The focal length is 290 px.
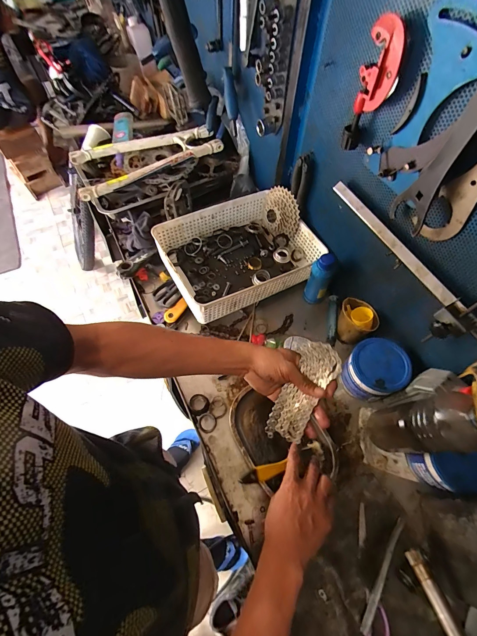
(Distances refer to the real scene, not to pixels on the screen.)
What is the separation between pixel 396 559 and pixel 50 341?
2.010ft

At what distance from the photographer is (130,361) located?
1.359 ft

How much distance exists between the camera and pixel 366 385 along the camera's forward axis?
0.529 m

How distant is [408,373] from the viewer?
1.708ft

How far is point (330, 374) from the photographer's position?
17.59 inches

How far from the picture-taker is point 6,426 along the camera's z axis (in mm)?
238

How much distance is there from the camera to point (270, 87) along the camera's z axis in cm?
56.7

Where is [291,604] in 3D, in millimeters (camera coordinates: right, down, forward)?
(64, 342, 347)

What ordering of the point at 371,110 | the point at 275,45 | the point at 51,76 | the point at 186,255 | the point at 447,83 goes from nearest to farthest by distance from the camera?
1. the point at 447,83
2. the point at 371,110
3. the point at 275,45
4. the point at 186,255
5. the point at 51,76

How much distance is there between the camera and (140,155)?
0.793 meters

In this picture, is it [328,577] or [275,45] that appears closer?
[328,577]

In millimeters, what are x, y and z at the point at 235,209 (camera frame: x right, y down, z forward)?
(-8, -271, 723)

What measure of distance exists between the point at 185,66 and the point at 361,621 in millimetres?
908

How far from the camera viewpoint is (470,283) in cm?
41.2

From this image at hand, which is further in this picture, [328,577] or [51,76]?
[51,76]

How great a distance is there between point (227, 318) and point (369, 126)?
0.434 meters

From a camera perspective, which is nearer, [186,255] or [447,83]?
[447,83]

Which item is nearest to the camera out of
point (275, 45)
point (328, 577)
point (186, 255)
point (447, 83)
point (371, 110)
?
point (447, 83)

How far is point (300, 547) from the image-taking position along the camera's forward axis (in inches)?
15.20

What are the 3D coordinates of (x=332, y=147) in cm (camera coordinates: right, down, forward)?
(17.5, -31.6, 53.9)

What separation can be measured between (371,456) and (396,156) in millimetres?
504

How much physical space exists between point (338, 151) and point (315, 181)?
8.6 cm

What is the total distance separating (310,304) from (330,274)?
12.3 centimetres
